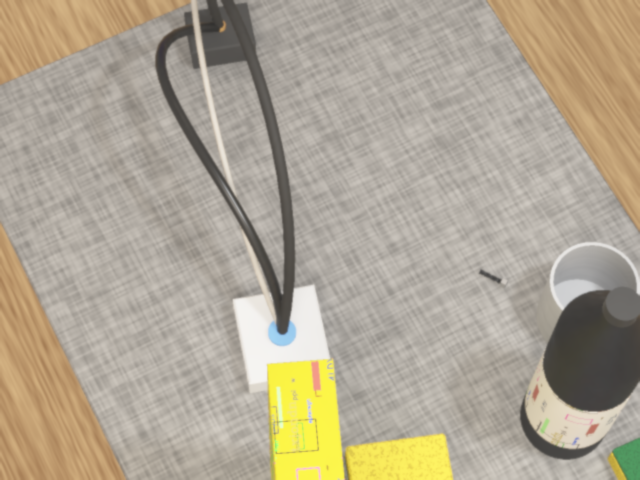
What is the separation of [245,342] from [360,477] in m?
0.178

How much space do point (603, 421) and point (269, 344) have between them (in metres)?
0.339

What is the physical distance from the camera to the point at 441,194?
168.9 cm

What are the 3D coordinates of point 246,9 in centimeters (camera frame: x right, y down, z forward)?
(-8.0, -25.1, 173.3)

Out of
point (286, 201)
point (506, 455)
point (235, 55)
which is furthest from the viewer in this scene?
point (235, 55)

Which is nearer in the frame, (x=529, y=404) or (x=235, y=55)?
(x=529, y=404)

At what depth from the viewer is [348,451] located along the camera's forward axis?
1541 mm

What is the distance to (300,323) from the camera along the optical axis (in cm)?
159.3

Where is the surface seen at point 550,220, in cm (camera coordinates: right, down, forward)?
(24.4, -2.1, 167.9)

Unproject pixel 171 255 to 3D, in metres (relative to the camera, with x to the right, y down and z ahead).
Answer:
(-0.155, 0.016, 1.654)

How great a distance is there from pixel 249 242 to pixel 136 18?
1282mm

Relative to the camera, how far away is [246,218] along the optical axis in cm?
152.2

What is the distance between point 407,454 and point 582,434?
0.559ft

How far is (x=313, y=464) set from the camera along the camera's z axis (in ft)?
4.123

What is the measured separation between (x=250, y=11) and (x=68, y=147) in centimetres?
25.8

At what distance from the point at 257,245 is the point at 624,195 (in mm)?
1221

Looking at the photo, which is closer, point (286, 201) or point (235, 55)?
point (286, 201)

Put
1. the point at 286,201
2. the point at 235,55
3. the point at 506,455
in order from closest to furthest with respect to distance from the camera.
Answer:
the point at 286,201
the point at 506,455
the point at 235,55

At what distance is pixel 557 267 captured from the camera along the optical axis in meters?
1.578

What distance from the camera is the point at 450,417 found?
5.214ft

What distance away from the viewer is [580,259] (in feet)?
5.243

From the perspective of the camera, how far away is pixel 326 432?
1.268 m
